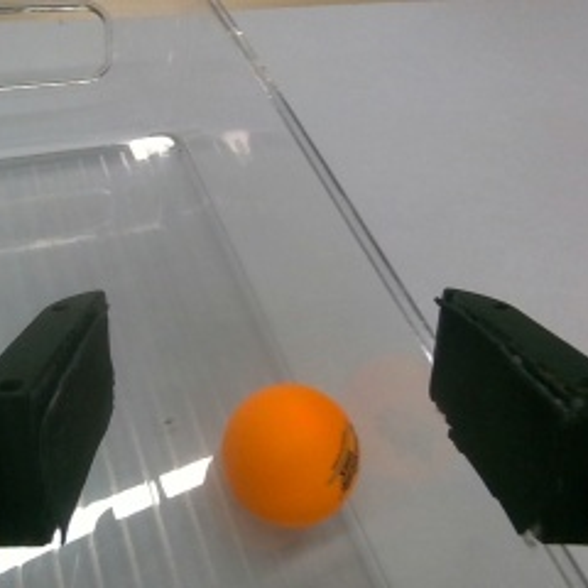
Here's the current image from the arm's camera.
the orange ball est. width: 38mm
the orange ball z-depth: 140mm
